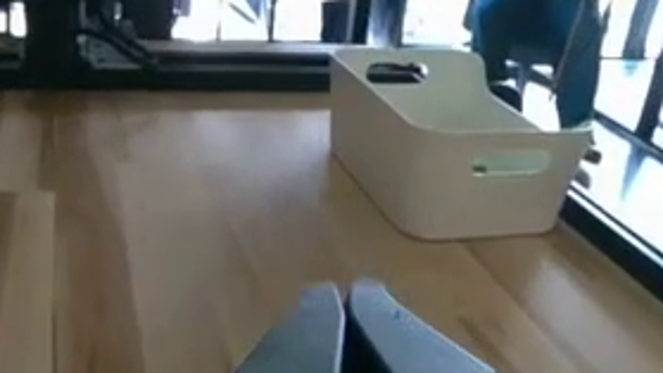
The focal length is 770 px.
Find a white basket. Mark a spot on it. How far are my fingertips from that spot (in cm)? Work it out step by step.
Where the fingertips would meet: at (350, 316), depth ≈ 10.9 cm
White basket: at (464, 172), depth ≈ 50.0 cm
Forward = object depth - fingertip depth = 50.0 - 10.9 = 39.1 cm
Right of the fingertips ≈ 11.2 cm
Down from the fingertips ≈ -2.7 cm
Straight-line distance = sqrt(forward^2 + right^2 + down^2) = sqrt(39.1^2 + 11.2^2 + (-2.7)^2) = 40.8 cm
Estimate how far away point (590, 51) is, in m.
2.990
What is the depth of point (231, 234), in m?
0.507
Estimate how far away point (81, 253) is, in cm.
46.7
